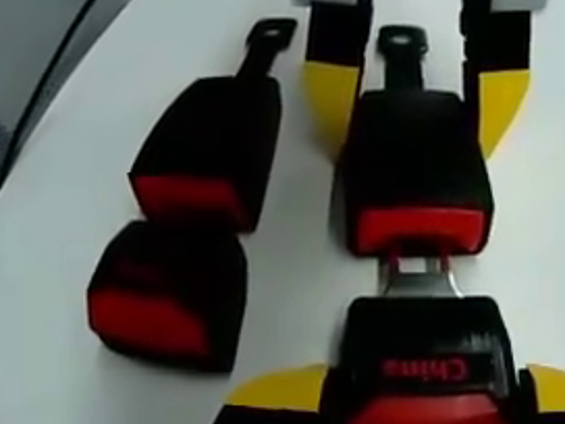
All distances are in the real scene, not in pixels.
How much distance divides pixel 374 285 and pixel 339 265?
0.016 meters

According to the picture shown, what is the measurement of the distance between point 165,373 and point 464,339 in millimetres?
104

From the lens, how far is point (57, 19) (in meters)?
0.289

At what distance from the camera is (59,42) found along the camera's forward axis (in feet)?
0.968

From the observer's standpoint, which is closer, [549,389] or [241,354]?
[549,389]

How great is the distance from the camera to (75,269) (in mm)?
184

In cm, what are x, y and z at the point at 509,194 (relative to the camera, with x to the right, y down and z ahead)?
(9.6, -0.6, 16.9)

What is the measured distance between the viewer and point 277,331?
6.07 inches

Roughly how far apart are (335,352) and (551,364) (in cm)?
7.5

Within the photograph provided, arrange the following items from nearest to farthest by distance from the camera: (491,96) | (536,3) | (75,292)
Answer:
(536,3) → (491,96) → (75,292)

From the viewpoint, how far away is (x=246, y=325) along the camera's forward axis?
0.518 ft

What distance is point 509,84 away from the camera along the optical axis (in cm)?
14.7

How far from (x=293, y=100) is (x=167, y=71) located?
0.091 metres

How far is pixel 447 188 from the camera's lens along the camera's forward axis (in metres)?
0.141

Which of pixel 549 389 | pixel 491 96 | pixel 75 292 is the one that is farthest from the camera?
pixel 75 292

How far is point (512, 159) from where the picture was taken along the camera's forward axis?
0.590 ft

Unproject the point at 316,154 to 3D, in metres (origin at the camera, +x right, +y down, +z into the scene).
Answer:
(0.015, -0.026, 0.199)

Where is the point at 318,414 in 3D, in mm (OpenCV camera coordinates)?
(5, 43, 86)

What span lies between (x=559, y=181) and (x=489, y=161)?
34mm

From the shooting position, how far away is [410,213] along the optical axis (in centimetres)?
14.3

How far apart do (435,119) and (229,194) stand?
8.4cm

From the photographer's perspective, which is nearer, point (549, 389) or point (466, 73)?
point (549, 389)

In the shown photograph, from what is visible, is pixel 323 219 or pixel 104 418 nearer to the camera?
pixel 104 418
